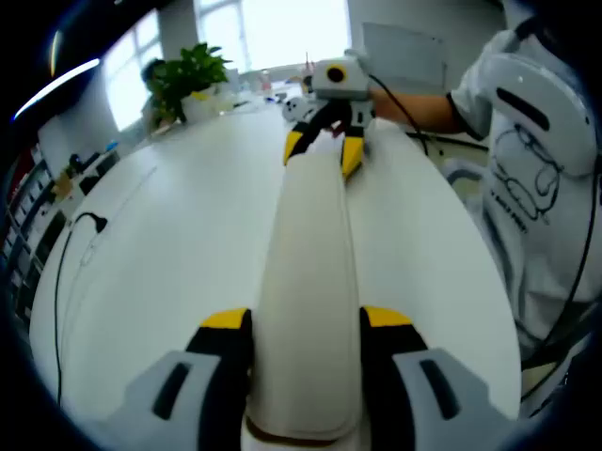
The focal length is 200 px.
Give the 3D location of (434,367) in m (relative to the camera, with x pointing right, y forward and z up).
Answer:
(0.047, 0.045, -0.053)

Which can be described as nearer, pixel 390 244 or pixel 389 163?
pixel 390 244

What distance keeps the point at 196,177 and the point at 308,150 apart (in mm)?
189

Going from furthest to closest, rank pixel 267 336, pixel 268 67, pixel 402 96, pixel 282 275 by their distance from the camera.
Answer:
1. pixel 268 67
2. pixel 402 96
3. pixel 282 275
4. pixel 267 336

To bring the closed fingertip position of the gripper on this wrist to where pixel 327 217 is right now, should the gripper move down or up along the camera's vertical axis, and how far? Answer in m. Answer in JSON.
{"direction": "up", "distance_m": 0.055}

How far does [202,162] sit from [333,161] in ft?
0.880

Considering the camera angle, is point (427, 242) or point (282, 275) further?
point (427, 242)

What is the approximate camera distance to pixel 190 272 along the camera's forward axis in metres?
0.157

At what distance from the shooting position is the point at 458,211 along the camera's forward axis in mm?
172

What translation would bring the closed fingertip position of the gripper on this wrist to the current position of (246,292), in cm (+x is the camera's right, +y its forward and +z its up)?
(-4.3, 1.6, -0.3)

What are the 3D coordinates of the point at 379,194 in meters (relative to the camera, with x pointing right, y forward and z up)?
(0.081, 0.203, 0.031)

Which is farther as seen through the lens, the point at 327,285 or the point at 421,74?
the point at 421,74

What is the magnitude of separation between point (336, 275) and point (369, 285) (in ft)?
0.141

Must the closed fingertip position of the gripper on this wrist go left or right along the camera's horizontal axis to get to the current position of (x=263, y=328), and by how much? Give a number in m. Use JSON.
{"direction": "left", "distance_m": 0.020}

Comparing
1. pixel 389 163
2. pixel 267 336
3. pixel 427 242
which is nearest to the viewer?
pixel 267 336

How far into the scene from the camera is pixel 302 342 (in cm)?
8.3

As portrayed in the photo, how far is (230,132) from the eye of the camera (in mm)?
424

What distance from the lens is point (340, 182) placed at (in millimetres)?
161

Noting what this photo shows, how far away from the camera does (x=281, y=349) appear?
8.2 cm

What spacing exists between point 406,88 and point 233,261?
2.296 m

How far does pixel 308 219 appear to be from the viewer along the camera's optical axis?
0.444 ft

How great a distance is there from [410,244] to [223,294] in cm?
16.2

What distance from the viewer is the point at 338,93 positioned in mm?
224

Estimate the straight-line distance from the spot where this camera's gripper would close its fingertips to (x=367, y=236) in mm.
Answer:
81

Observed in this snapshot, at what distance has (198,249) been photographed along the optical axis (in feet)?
0.576

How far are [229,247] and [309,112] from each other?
21.0 centimetres

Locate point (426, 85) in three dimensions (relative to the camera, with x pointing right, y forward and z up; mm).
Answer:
(1297, 1414, 1476)
